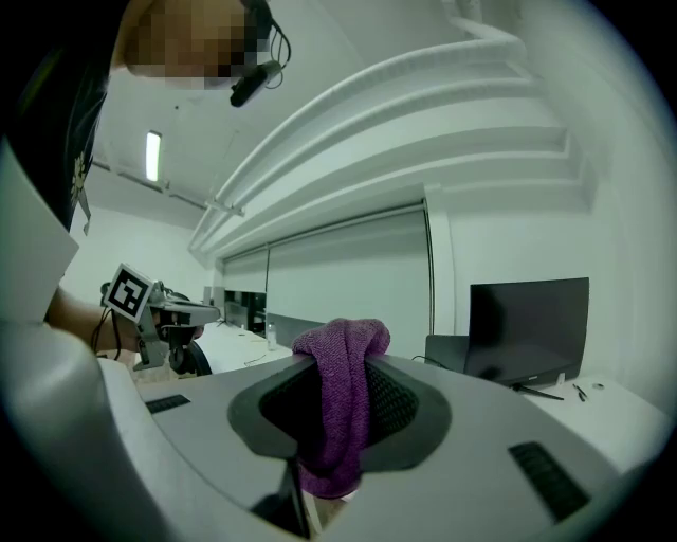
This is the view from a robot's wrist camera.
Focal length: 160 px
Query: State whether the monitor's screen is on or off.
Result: Off
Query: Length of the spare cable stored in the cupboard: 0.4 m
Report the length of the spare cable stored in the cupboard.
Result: The spare cable is 0.4 m long.
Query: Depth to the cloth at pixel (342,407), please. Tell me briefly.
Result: Relative to the camera, the cloth at pixel (342,407) sits at a depth of 0.08 m.
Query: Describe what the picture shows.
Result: A gripper holds a purple cloth in a white room with a monitor on a desk, while a person at the left holds a device bearing a black-and-white square marker.
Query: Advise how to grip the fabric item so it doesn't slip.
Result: Pinch a thick fold firmly
